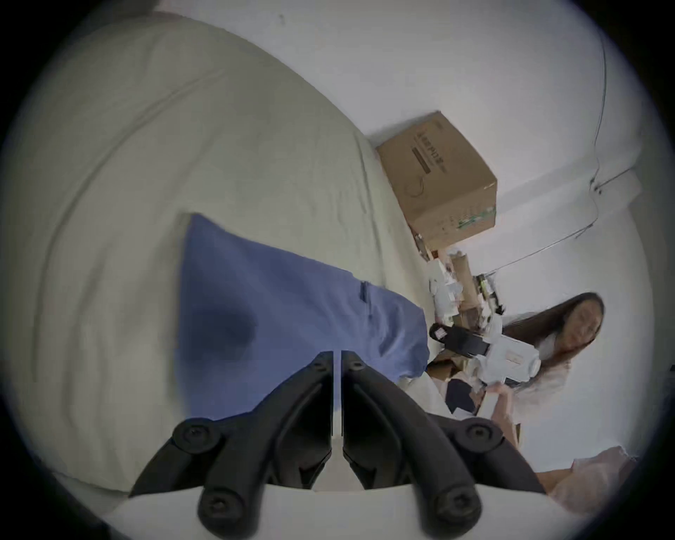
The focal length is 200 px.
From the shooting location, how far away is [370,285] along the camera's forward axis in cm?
34.2

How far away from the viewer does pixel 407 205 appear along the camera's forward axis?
928 mm

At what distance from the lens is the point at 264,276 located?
19.4 cm

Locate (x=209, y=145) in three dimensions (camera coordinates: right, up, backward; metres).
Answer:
(-0.162, 0.159, -0.186)

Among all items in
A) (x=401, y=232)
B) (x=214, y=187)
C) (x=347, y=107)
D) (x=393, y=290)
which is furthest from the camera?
(x=347, y=107)

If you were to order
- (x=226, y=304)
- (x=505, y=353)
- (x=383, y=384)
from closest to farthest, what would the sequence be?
(x=383, y=384), (x=226, y=304), (x=505, y=353)

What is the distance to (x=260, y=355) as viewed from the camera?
6.28 inches

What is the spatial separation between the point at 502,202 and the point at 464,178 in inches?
56.49

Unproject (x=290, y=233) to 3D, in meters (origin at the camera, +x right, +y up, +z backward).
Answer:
(-0.060, 0.049, -0.251)

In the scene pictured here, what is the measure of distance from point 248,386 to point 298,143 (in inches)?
16.58

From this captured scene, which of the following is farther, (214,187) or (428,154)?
(428,154)

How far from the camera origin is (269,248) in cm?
21.3

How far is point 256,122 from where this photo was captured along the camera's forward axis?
273 millimetres

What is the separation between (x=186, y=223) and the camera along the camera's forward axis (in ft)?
0.478

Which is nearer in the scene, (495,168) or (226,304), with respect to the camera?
(226,304)

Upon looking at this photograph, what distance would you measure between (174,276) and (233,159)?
0.172 metres

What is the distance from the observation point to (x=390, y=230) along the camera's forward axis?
0.590 metres

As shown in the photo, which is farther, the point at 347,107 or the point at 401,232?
the point at 347,107

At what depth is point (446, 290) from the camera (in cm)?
85.3

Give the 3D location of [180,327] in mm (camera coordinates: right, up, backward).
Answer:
(-119, -43, -117)

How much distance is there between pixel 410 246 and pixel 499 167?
4.702 ft

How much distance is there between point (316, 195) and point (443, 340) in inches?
14.35

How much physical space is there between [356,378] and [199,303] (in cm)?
13.4
